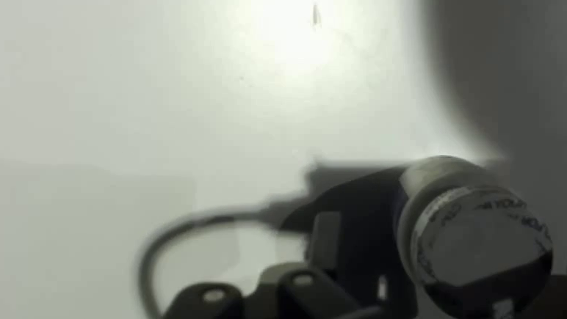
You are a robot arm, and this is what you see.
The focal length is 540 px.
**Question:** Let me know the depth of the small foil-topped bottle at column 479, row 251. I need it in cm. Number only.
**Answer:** 14.7

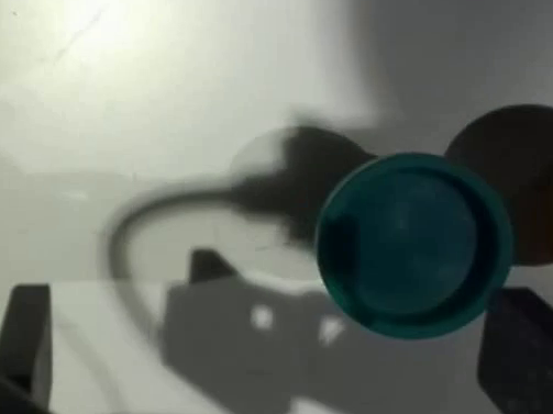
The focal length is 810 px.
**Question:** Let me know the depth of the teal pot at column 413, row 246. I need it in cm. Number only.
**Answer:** 23.3

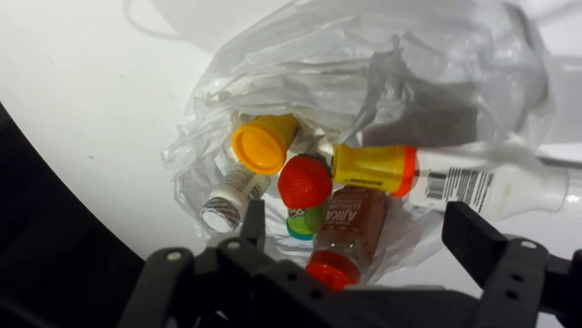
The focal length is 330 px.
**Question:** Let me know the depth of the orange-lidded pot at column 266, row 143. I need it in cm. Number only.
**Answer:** 27.8

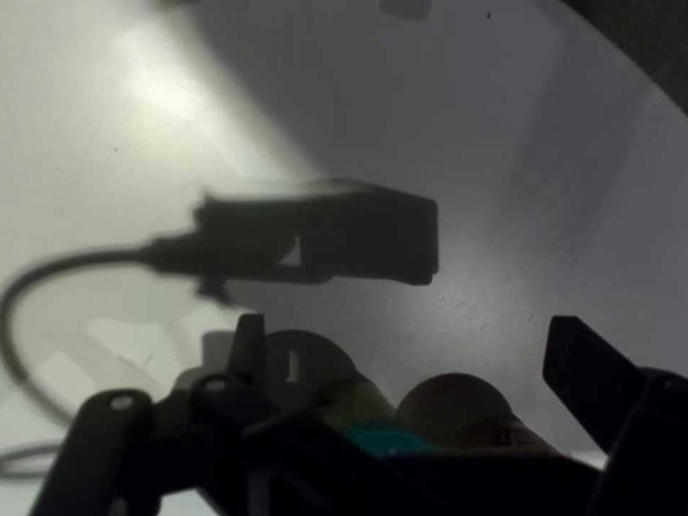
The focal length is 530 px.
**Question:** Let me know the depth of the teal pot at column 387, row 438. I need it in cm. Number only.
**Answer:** 16.8

